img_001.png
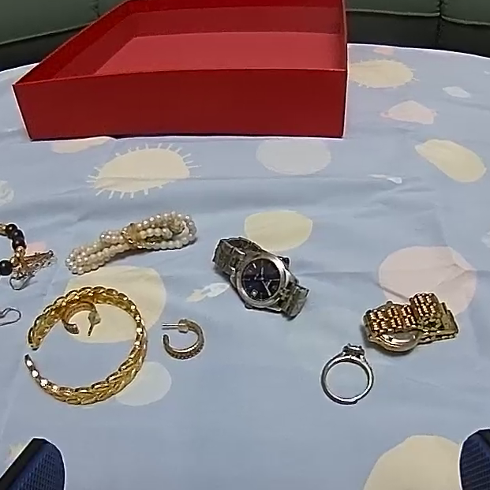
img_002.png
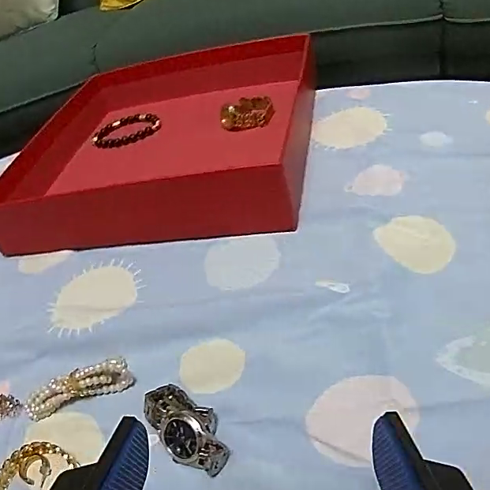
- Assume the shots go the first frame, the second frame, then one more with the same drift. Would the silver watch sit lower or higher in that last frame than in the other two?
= lower
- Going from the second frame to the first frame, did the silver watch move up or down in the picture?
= up
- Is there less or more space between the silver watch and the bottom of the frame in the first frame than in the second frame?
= more
